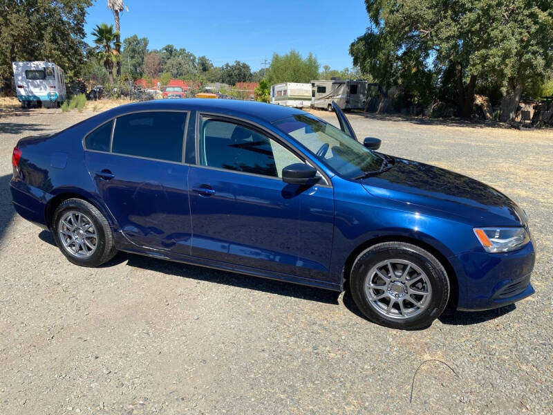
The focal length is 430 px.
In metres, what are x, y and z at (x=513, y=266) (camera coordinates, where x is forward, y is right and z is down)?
(3.12, 1.74, 0.43)

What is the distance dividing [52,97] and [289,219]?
30.6 metres

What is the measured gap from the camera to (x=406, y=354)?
3.08 m

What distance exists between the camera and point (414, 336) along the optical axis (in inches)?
130

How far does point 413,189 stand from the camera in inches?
135

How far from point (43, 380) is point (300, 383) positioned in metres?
1.66

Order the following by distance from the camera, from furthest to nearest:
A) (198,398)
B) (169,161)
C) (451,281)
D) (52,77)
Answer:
(52,77)
(169,161)
(451,281)
(198,398)

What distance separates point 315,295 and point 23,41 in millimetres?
38894

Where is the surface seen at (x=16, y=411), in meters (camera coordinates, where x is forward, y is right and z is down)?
(2.48, -1.51, 1.19)

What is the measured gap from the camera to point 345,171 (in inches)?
141

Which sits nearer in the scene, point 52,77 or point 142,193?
point 142,193

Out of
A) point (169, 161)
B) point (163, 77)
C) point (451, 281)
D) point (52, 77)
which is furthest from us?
point (163, 77)

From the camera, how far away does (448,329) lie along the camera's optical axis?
3.41 metres

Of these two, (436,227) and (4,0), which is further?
(4,0)

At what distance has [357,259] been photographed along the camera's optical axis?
10.9 feet

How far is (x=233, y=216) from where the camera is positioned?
11.7ft

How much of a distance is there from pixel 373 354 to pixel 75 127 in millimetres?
3538

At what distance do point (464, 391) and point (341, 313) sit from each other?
1.14 metres

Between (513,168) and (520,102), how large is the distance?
18.7 meters

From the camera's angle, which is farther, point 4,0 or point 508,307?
point 4,0

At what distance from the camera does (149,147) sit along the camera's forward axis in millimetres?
3932

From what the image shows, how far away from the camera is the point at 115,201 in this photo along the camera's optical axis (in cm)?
398

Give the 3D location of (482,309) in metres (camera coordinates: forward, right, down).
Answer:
(3.19, 1.54, 0.76)
